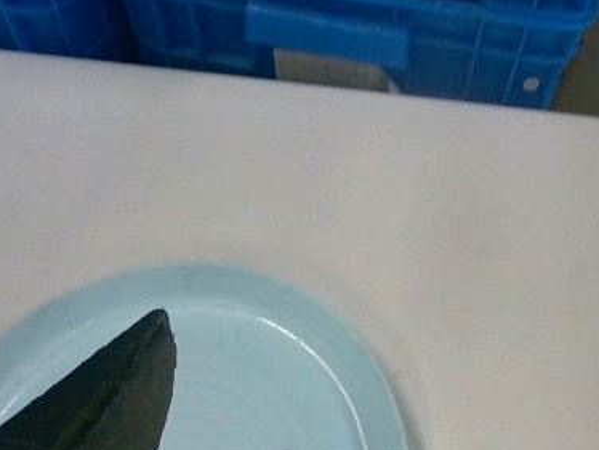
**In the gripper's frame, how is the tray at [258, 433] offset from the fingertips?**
left 58 millimeters, then down 141 millimeters, then forward 95 millimeters

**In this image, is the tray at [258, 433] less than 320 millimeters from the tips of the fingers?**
yes

